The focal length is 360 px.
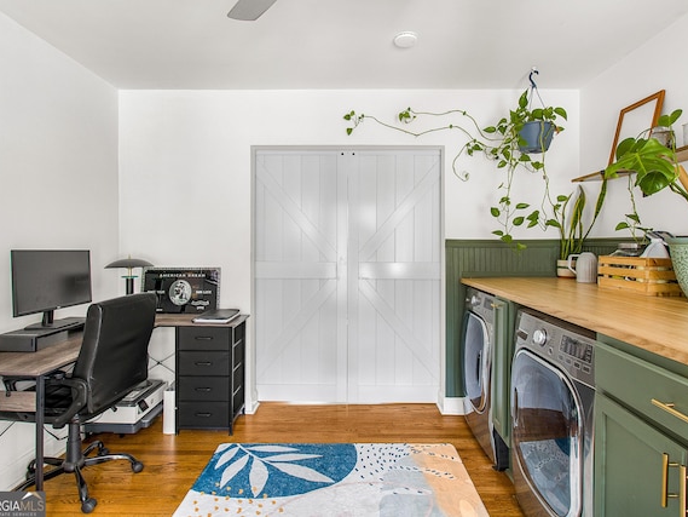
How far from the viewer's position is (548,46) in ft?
7.00

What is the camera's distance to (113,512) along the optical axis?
1801 millimetres

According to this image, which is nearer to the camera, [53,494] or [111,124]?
[53,494]

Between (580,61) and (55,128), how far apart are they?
3408 mm

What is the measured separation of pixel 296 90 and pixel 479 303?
211cm

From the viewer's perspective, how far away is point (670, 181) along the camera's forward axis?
4.11ft

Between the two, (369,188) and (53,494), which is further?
(369,188)

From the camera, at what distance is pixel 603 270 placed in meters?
1.98

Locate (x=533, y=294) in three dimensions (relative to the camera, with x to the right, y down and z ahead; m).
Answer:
(0.95, 0.18, 1.75)

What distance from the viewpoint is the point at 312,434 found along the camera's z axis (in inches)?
98.2

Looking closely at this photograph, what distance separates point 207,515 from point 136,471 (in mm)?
606

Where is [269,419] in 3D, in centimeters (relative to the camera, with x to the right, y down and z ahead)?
(-56, 122, 272)

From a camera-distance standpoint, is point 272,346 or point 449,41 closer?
point 449,41

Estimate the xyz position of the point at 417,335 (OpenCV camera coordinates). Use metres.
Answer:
(0.62, 0.64, 2.95)

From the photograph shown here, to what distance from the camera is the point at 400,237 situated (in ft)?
9.65

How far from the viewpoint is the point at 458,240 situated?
2785mm

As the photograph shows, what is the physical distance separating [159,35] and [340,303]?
216cm

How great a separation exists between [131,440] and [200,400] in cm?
49

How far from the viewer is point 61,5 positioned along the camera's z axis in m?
1.88

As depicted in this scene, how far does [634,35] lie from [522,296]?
170 cm

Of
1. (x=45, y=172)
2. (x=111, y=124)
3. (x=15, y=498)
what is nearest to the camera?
(x=15, y=498)

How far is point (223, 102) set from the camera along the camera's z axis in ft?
9.37

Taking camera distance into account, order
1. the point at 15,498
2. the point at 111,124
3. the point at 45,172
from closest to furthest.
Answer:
1. the point at 15,498
2. the point at 45,172
3. the point at 111,124
